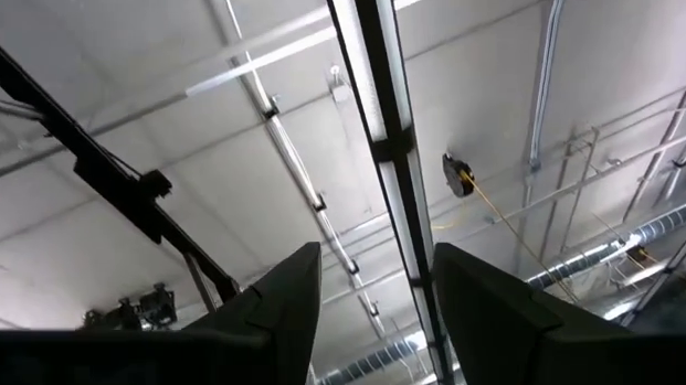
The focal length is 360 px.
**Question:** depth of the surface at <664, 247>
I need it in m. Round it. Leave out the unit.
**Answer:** 4.4

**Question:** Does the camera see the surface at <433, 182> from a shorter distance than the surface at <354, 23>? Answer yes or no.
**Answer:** No.

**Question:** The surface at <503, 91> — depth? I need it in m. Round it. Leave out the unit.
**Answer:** 2.6

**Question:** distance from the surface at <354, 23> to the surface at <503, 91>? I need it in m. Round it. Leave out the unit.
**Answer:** 1.8

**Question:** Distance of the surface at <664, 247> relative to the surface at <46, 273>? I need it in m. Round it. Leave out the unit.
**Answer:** 6.3

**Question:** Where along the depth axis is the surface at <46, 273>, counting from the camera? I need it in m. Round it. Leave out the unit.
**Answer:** 2.4

